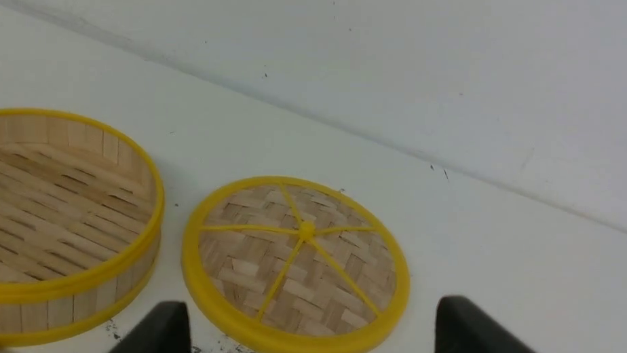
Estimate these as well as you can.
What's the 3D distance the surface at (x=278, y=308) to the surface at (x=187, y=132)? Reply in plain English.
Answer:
Measured point to point, the surface at (x=278, y=308) and the surface at (x=187, y=132) are 0.282m apart.
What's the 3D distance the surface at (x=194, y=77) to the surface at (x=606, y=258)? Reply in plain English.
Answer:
Measured point to point, the surface at (x=194, y=77) and the surface at (x=606, y=258) are 0.555m apart.
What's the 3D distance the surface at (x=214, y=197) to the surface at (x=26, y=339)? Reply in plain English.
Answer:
Measured point to point, the surface at (x=214, y=197) and the surface at (x=26, y=339) are 0.220m apart.
